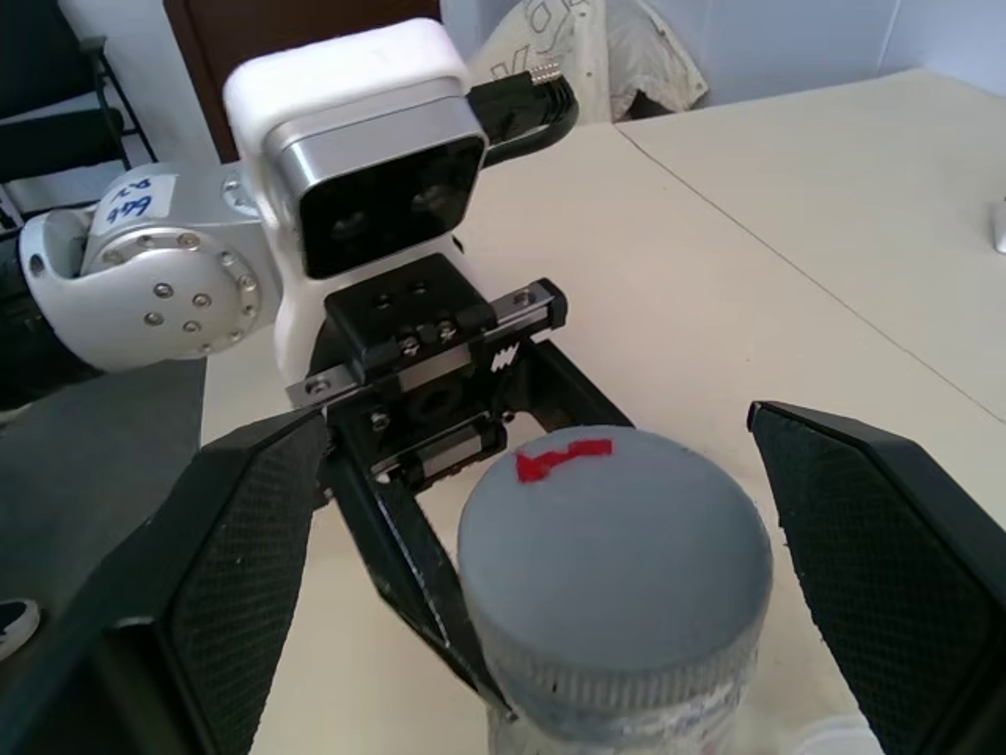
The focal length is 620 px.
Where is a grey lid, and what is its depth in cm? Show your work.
Pixel: (616, 574)
Endpoints: (459, 568), (771, 568)
Size in pixels = 771 - 459 = 312 px
Real size ≈ 4.5 cm
Depth = focal length * real size / size in pixels = 620 * 4.5 / 312 = 8.9 cm
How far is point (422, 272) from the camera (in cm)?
16.2
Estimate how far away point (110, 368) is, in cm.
21.3
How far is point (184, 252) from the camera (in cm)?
19.1
